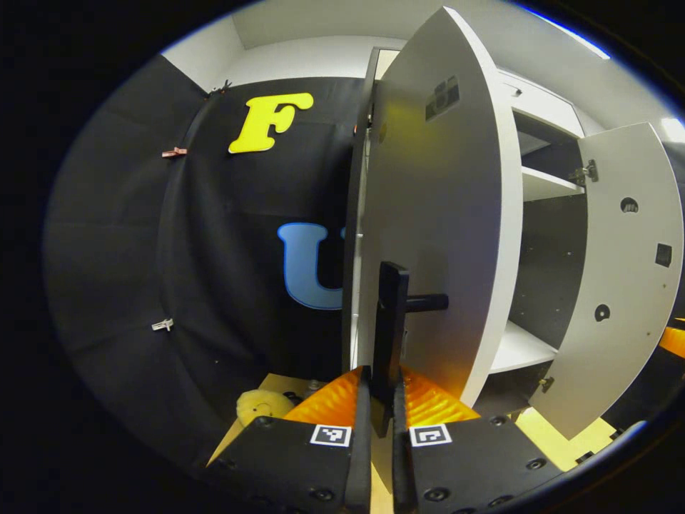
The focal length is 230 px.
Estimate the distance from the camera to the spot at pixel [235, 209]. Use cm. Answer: 68.7 cm.
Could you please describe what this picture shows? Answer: A robot gripper with orange fingers is at the black handle of a partly open light-coloured cabinet door, beside a black cloth backdrop with large letters on it.
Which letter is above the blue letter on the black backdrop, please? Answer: The yellow F
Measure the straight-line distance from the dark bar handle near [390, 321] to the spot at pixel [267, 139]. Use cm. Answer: roughly 80.5 cm
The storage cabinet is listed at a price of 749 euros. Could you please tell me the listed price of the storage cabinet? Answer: The storage cabinet is listed at 749 euros.
